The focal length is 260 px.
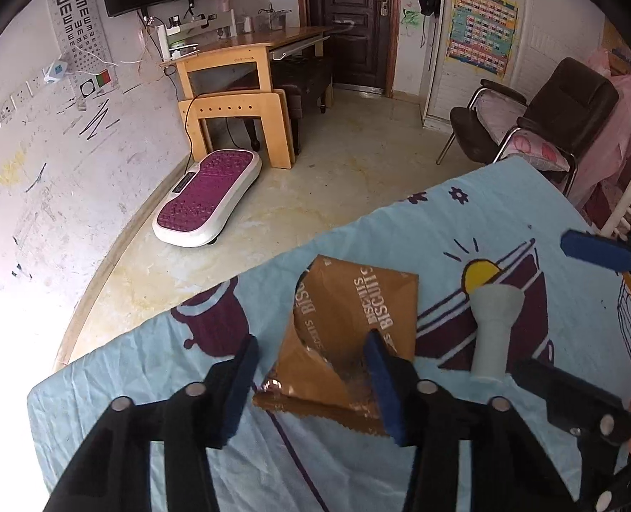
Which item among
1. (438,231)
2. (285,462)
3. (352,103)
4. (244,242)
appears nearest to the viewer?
(285,462)

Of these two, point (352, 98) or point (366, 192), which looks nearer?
point (366, 192)

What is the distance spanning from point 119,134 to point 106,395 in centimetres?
132.0

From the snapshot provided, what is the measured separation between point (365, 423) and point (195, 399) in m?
0.069

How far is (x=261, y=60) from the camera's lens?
936 millimetres

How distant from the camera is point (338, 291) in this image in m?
0.124

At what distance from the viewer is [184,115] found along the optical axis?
1.214 metres

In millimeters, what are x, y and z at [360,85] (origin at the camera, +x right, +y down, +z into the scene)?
(452, -1709, 2182)

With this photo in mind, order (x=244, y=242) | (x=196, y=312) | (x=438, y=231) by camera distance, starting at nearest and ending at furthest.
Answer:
(x=196, y=312)
(x=438, y=231)
(x=244, y=242)

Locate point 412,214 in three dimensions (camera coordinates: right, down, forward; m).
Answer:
(0.068, -0.029, 0.172)

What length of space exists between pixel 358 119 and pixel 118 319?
2004 mm

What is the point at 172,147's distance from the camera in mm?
1273

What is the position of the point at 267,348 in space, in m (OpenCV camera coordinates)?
(-0.024, 0.046, 0.122)

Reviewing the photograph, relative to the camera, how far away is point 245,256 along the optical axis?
1.076 m

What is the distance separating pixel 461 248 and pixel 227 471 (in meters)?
0.187

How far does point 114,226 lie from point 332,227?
1.084 meters

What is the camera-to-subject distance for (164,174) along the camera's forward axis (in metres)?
1.280

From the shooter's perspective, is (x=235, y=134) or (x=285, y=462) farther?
(x=235, y=134)

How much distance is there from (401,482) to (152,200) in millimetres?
1547

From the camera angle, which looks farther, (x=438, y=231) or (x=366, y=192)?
(x=366, y=192)

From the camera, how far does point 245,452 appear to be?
0.091 m

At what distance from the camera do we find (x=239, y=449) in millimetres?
92

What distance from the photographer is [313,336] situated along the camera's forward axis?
11.1 cm
